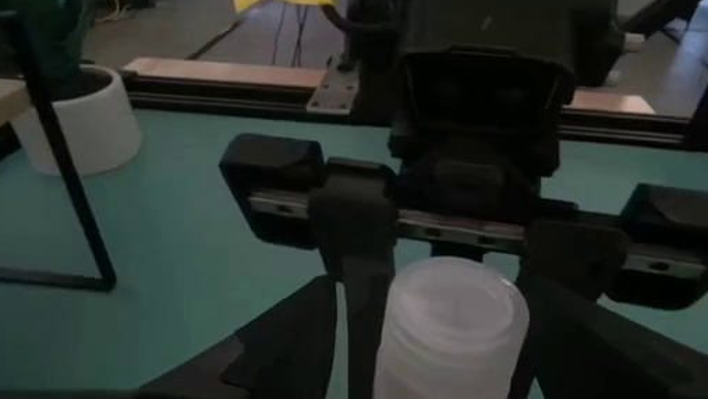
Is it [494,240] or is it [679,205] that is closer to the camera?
[679,205]

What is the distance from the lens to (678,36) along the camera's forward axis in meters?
3.384

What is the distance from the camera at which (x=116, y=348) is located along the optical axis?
0.283 meters

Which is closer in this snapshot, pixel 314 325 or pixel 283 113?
pixel 314 325

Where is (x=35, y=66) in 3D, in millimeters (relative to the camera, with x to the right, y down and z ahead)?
(-164, -68, 247)

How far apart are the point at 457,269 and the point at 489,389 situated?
0.027 meters

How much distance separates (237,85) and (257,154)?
435 mm

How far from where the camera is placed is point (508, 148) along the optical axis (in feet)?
0.508

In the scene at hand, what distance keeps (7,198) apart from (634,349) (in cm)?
48.4

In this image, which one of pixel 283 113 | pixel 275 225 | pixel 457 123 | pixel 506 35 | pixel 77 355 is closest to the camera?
pixel 506 35

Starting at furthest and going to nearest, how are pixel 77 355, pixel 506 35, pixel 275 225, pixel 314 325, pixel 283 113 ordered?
pixel 283 113 → pixel 77 355 → pixel 275 225 → pixel 506 35 → pixel 314 325

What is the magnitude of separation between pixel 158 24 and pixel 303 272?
3.712 meters

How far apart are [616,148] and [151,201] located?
467 mm

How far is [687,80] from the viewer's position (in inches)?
104.99

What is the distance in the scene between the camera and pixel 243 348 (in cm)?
7.1

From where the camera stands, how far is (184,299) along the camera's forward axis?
0.314 meters

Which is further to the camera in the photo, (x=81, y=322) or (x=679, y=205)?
(x=81, y=322)

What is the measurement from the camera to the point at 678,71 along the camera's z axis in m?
2.774

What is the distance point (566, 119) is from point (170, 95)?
1.520 ft

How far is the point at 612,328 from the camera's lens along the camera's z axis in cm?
7.2

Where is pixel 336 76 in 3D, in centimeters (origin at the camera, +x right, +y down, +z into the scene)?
(-2.1, -15.7, 58.8)

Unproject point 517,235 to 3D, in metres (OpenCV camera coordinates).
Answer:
(0.058, 0.013, 0.156)

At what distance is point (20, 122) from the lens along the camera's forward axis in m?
0.423
